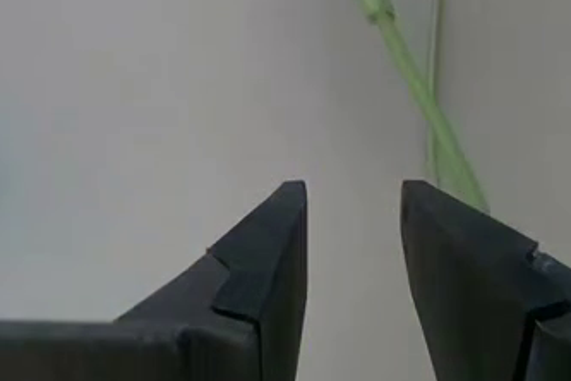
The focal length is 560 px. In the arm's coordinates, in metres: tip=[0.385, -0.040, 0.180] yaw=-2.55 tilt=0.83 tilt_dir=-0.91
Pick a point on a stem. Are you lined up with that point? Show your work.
Stem: pixel (444, 155)
Where the gripper would land if lowered straight down: (354, 328)
Offset right in the image ≈ 0.051 m
Offset up in the image ≈ 0.086 m
Image right, in the arm's axes = (cos(yaw), sin(yaw)) = (cos(-2.55), sin(-2.55)) = (-0.830, -0.558)
Image up, in the arm's axes = (-sin(yaw), cos(yaw)) = (0.558, -0.830)
Move = offset right * image right + offset up * image up = 0.051 * (-0.830, -0.558) + 0.086 * (0.558, -0.830) = (0.006, -0.100) m
Goal = tip + move = (0.385, -0.040) + (0.006, -0.100) = (0.391, -0.140) m
Distance to move = sqrt(0.006^2 + (-0.100)^2) = 0.100 m
Lined up (within 0.02 m)? 0.100 >= 0.02, so no
